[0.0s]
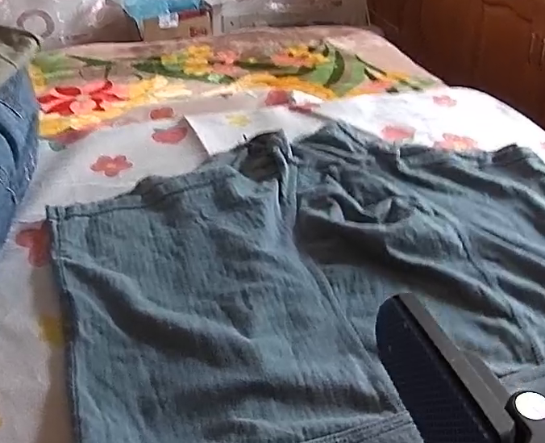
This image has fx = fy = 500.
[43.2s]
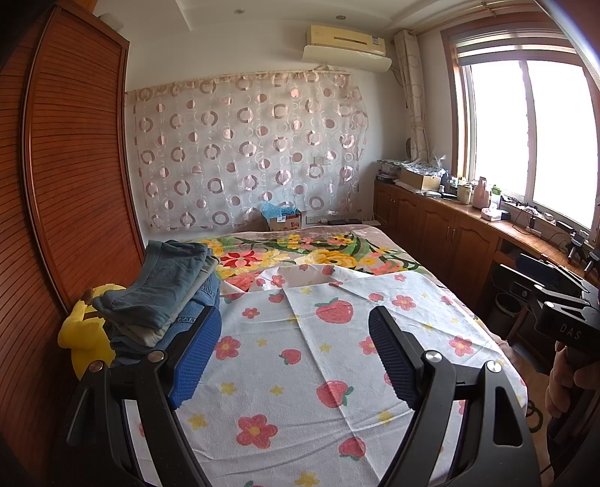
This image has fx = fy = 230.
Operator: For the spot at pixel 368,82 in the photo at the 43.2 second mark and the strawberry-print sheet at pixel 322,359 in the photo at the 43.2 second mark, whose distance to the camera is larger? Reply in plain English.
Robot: Of the spot at pixel 368,82 in the photo at the 43.2 second mark and the strawberry-print sheet at pixel 322,359 in the photo at the 43.2 second mark, the one with the larger depth is the spot at pixel 368,82 in the photo at the 43.2 second mark.
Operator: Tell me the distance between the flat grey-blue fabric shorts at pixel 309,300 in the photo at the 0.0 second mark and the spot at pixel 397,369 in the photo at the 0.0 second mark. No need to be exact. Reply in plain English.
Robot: The Euclidean distance from the flat grey-blue fabric shorts at pixel 309,300 in the photo at the 0.0 second mark to the spot at pixel 397,369 in the photo at the 0.0 second mark measures 8 inches.
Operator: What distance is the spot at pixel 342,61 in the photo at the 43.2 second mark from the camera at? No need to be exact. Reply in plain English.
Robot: The camera sees the spot at pixel 342,61 in the photo at the 43.2 second mark at a depth of 63 inches.
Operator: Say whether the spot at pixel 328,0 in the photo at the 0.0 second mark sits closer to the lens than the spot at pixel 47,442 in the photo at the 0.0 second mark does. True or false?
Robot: false
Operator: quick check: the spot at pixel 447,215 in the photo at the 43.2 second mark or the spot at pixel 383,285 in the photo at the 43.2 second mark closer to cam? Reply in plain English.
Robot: Comparing the spot at pixel 447,215 in the photo at the 43.2 second mark with the spot at pixel 383,285 in the photo at the 43.2 second mark, the nearer to the camera is the spot at pixel 383,285 in the photo at the 43.2 second mark.
